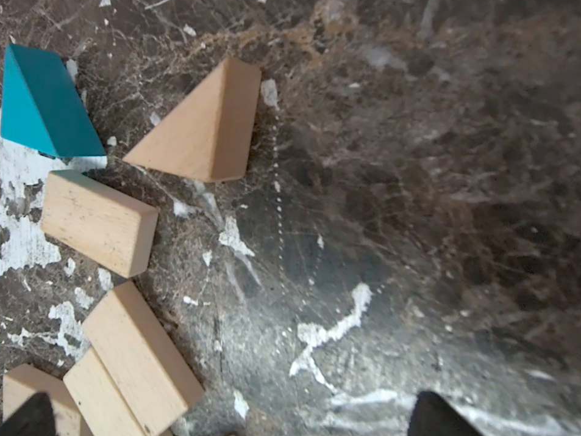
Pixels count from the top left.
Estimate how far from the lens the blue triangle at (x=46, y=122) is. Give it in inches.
7.1 in
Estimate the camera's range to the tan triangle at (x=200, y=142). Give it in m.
0.142 m
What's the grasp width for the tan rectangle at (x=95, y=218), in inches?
1.3 in
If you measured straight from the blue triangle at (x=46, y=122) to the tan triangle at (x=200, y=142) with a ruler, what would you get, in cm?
8.1 cm
